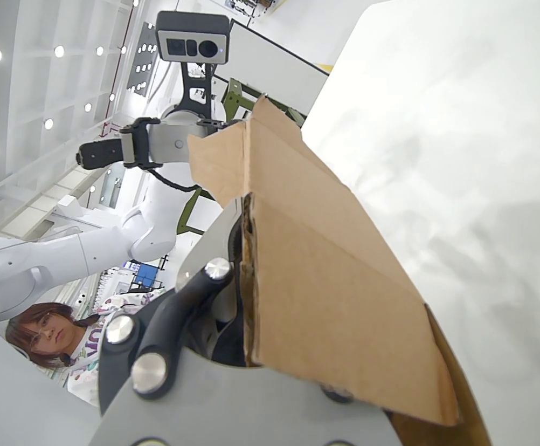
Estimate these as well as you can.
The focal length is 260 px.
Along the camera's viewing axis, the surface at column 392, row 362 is 74 millimeters out.
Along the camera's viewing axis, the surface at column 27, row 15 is 3117 millimeters out.
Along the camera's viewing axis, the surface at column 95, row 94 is 5407 millimeters out.
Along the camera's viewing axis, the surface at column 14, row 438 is 277 millimeters out.
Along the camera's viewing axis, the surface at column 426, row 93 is 295 millimeters out.
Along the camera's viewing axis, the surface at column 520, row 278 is 183 millimeters out.
